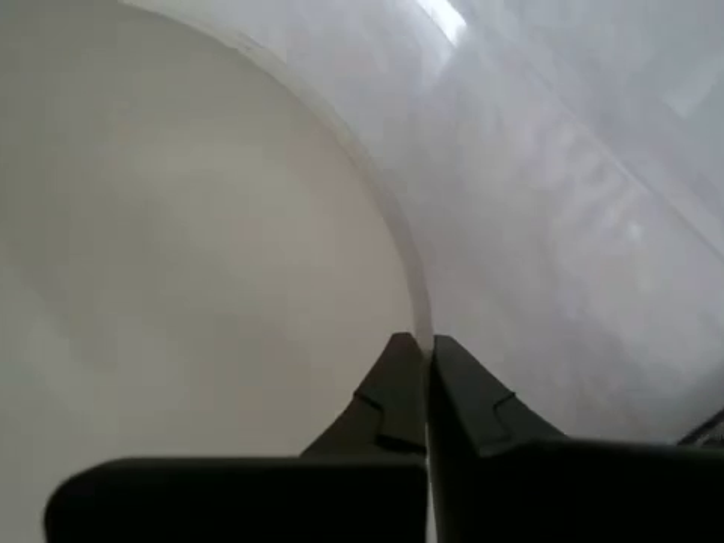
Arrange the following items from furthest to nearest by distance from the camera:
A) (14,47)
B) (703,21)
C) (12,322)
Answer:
(703,21), (12,322), (14,47)

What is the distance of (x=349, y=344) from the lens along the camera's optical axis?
0.470 feet

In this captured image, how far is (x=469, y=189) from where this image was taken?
0.648 ft

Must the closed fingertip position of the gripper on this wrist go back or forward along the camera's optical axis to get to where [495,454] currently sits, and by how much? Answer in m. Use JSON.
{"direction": "back", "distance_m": 0.051}

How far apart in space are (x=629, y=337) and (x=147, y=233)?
7.74 inches

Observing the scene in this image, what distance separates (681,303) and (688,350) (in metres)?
0.02

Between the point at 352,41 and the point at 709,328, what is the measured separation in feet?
0.63

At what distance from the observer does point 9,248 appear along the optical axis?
0.470ft

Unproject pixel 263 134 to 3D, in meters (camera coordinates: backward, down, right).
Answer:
(-0.130, -0.037, -0.026)

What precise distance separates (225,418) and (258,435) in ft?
0.04

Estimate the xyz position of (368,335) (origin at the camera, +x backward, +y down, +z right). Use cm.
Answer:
(-14.2, 1.9, 0.2)

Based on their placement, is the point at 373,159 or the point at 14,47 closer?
the point at 14,47

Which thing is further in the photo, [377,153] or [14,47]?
[377,153]

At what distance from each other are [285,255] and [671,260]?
162mm

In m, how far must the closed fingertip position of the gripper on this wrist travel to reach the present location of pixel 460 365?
0.02

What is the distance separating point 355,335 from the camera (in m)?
0.14

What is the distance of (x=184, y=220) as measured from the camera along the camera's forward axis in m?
0.14

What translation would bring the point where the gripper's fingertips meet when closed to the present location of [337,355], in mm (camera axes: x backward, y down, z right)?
(-36, 6, -19)

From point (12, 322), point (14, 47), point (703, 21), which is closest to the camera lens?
point (14, 47)

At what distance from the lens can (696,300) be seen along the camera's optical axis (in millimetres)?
204

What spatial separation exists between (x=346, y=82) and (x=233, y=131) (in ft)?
0.25

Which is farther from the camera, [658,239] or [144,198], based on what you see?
[658,239]

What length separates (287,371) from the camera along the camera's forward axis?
0.15 m

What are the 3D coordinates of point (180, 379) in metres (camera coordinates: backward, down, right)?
(-0.154, 0.034, -0.058)

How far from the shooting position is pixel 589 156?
0.628ft

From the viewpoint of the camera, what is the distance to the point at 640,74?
182mm

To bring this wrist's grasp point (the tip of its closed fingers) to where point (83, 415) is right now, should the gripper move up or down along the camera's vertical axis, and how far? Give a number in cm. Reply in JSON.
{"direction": "down", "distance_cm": 2.7}
